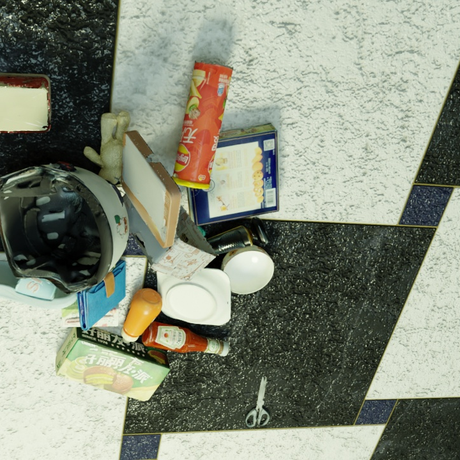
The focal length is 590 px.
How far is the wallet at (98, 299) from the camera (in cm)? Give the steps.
Opposite edges: (124, 260), (82, 329)
Real span across the line of sight ≈ 16.4 cm
Apparent span = √((124 − 82)² + (329 − 260)²) = 81 px
Distance = focal length × real span / apparent span = 590 × 16.4 / 81 = 119.5 cm
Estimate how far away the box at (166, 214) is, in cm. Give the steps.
Opposite edges: (125, 133), (200, 269)
Real span across the line of sight ≈ 27.6 cm
Apparent span = √((200 − 125)² + (269 − 133)²) = 155 px
Distance = focal length × real span / apparent span = 590 × 27.6 / 155 = 105.1 cm
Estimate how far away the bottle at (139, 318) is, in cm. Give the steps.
Opposite edges: (150, 288), (132, 341)
Real span across the line of sight ≈ 12.4 cm
Apparent span = √((150 − 132)² + (341 − 288)²) = 56 px
Distance = focal length × real span / apparent span = 590 × 12.4 / 56 = 130.6 cm
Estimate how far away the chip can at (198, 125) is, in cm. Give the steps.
Opposite edges: (214, 63), (189, 188)
Real span across the line of sight ≈ 22.4 cm
Apparent span = √((214 − 189)² + (188 − 63)²) = 127 px
Distance = focal length × real span / apparent span = 590 × 22.4 / 127 = 104.1 cm
